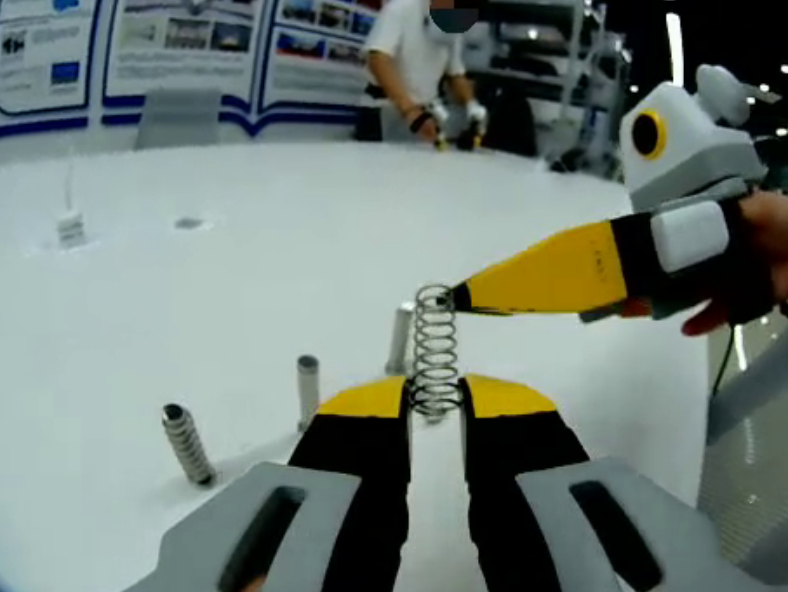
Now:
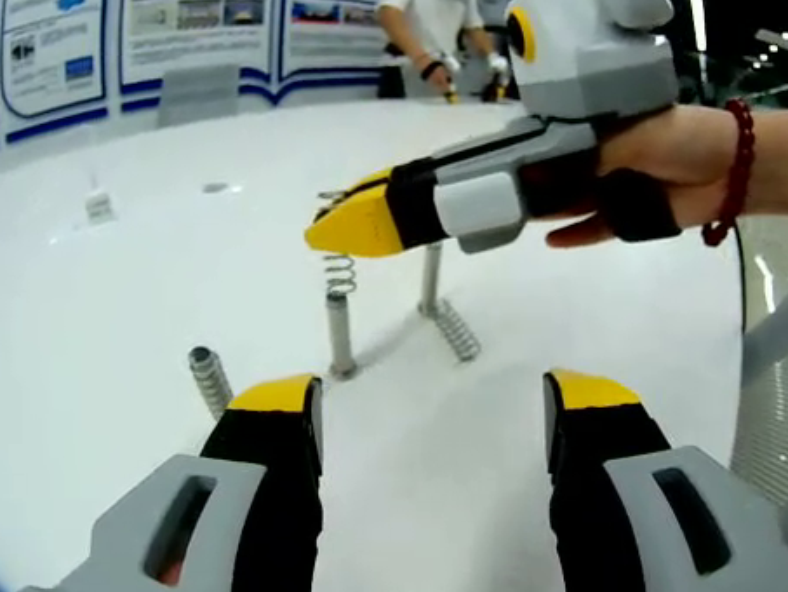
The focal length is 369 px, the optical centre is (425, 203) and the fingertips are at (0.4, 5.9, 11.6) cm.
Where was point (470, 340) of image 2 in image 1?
[435, 405]
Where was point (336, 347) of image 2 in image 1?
[305, 407]
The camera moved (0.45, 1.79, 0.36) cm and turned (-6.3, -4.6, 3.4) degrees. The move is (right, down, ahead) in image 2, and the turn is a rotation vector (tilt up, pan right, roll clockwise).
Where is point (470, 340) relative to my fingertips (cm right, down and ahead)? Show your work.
Match in image 1: (435, 405)
Lens distortion: too large to triangulate
Depth by eye ~ 22.8 cm
Right of the camera ~ 2.9 cm
Down from the camera ~ 8.9 cm
From the fingertips = (right, down, depth) - fingertips = (2.9, 8.9, 22.8) - (0.4, 5.9, 11.6) = (2.5, 3.0, 11.2) cm
Would the fingertips close on that exact spot? no
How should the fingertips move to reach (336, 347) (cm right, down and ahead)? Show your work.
Match in image 1: (305, 407)
Lens distortion: too large to triangulate
Depth by eye ~ 19.1 cm
Right of the camera ~ -5.0 cm
Down from the camera ~ 8.0 cm
From the fingertips = (right, down, depth) - fingertips = (-5.0, 8.0, 19.1) - (0.4, 5.9, 11.6) = (-5.4, 2.1, 7.5) cm
Would the fingertips close on that exact spot? no
